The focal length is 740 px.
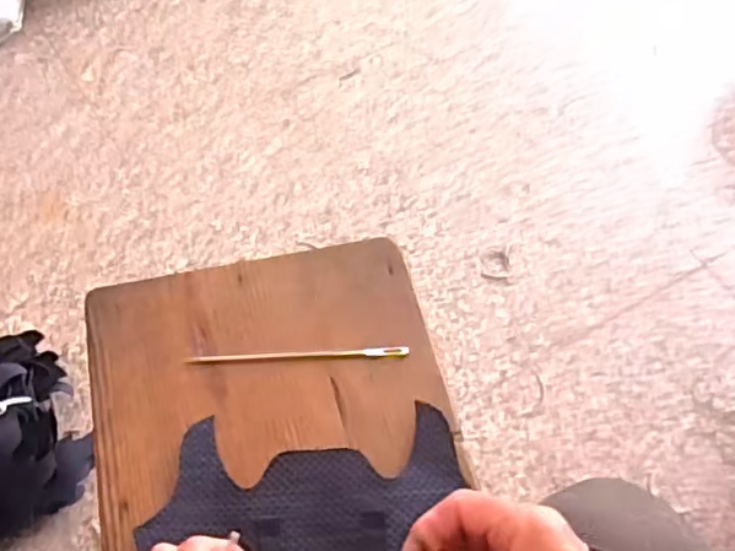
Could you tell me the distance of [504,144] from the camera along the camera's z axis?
3.841 feet

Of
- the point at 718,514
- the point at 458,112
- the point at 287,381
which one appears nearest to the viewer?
the point at 287,381

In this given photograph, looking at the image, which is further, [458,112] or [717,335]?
[458,112]

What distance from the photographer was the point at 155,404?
1.530 feet

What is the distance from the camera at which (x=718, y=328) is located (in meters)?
1.007

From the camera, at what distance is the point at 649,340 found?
988 mm

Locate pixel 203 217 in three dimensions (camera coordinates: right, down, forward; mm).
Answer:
(-243, -79, 1070)

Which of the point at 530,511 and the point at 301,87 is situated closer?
the point at 530,511

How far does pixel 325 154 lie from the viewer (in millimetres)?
1149

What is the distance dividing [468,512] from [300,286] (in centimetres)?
21.5

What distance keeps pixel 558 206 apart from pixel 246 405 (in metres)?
0.745

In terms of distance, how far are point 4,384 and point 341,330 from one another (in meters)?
0.501

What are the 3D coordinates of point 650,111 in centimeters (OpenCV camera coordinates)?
(43.8, -24.9, 123.8)

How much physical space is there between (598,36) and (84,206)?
35.21 inches

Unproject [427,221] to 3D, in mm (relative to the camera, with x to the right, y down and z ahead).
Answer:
(81, -71, 1086)

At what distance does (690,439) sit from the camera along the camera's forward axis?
0.912 m

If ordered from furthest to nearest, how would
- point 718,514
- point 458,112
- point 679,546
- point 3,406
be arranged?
point 458,112, point 718,514, point 3,406, point 679,546

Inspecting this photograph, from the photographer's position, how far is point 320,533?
0.418 meters

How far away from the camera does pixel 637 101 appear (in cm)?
124.9

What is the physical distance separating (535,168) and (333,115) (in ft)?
1.059

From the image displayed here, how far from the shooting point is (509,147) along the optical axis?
116.7 cm

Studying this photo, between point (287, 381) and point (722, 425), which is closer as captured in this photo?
point (287, 381)

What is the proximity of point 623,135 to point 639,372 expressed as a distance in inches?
16.31
